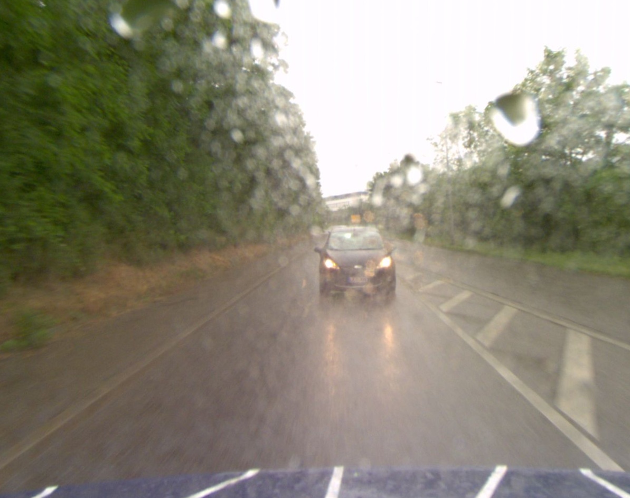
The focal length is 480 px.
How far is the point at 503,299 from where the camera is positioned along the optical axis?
9861mm

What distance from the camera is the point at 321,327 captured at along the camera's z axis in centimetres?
788

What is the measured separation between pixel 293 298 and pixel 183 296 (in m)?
3.00

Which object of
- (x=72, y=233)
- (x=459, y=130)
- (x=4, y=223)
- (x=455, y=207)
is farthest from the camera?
(x=455, y=207)

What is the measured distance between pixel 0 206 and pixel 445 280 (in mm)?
10456

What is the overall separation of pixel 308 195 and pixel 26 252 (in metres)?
62.4

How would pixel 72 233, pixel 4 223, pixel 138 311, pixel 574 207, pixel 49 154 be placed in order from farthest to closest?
pixel 574 207 → pixel 138 311 → pixel 72 233 → pixel 49 154 → pixel 4 223

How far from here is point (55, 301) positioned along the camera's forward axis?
879 centimetres

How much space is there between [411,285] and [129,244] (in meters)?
7.45

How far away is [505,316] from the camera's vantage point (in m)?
8.05

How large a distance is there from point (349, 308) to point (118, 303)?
15.5 feet

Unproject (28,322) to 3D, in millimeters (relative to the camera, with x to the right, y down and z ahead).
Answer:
(-4070, 1044, 7187)

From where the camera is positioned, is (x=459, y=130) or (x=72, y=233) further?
(x=459, y=130)

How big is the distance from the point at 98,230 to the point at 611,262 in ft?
48.7

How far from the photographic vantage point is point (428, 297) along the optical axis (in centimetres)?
1045

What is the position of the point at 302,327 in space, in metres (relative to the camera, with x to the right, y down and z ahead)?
(-0.18, 1.28, 7.98)

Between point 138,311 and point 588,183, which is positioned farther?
point 588,183

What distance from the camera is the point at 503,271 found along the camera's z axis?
15096 mm

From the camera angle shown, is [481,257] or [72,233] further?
[481,257]

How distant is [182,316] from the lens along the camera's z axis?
9142 millimetres

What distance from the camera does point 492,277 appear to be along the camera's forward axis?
13.7m

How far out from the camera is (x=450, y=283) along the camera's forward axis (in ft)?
41.8

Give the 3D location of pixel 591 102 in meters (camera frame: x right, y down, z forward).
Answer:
(10.55, -5.55, 17.46)
